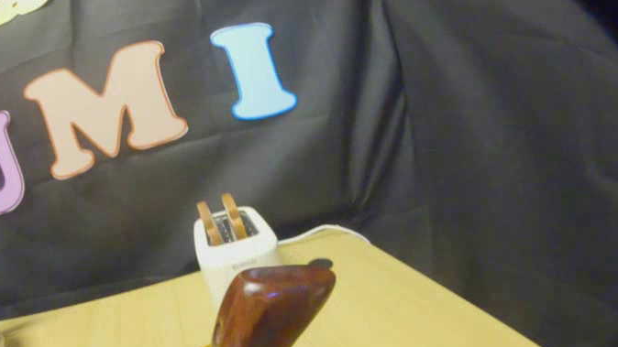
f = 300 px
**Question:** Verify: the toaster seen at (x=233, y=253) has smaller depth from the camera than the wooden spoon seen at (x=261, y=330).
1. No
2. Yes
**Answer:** 1.

